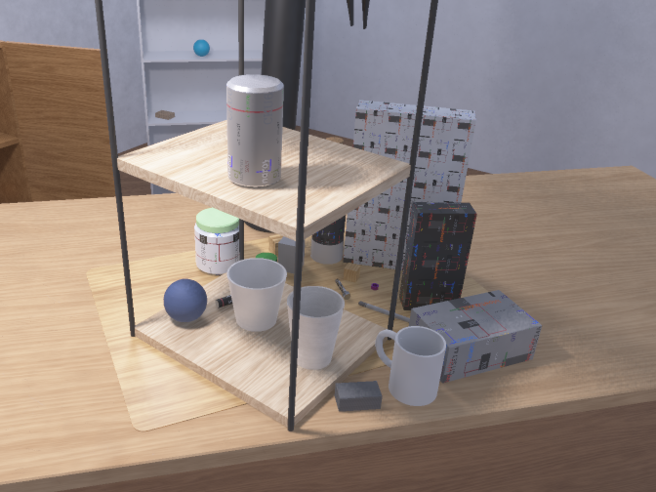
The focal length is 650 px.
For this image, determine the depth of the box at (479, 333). 93.1cm
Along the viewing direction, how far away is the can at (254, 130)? 73.4cm
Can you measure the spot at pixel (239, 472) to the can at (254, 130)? 128.3cm
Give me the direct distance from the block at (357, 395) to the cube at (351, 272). 32.1cm
